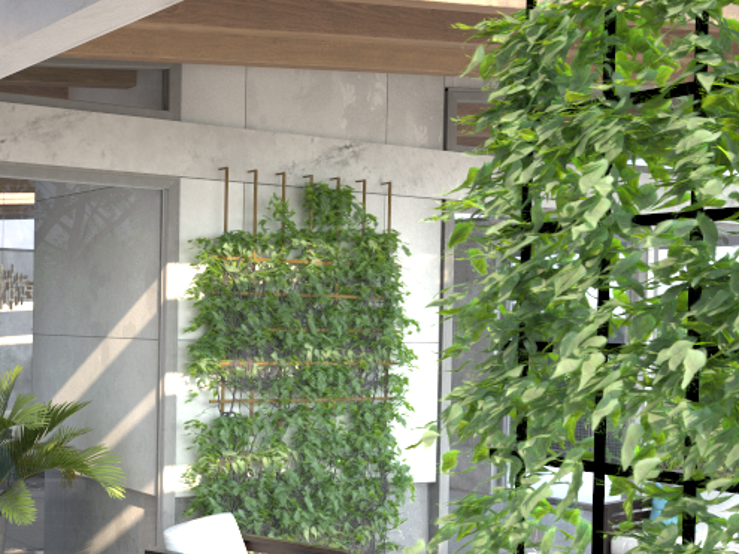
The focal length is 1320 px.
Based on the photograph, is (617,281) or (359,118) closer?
(617,281)

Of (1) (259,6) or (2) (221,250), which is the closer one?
(1) (259,6)

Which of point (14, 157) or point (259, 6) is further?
point (14, 157)

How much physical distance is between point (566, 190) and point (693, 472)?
1.64 feet

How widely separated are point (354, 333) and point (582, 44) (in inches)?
244

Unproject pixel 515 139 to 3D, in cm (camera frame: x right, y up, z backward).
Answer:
(25, 24, -234)

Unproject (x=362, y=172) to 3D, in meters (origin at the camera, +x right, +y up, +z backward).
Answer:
(-0.05, 0.67, -8.58)

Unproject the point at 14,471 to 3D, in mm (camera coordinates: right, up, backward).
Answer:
(-1980, -1080, -7251)

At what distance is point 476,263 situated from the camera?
2.53 m

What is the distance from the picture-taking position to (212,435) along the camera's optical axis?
7.77 m

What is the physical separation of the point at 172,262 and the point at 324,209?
1.01m

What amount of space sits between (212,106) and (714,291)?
6.20 meters

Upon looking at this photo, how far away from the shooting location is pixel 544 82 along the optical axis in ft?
7.96

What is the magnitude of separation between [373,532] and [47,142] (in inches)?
126

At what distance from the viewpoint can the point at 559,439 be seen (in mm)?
2334

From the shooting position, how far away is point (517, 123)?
237cm

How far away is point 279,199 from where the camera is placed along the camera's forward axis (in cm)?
800

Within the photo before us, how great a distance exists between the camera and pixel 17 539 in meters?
7.25

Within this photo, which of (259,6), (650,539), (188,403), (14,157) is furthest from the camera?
(188,403)

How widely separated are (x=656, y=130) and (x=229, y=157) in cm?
592

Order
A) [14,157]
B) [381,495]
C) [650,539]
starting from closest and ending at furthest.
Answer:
[650,539]
[14,157]
[381,495]

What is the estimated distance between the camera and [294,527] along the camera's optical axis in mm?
8106

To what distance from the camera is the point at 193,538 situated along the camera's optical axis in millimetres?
6622
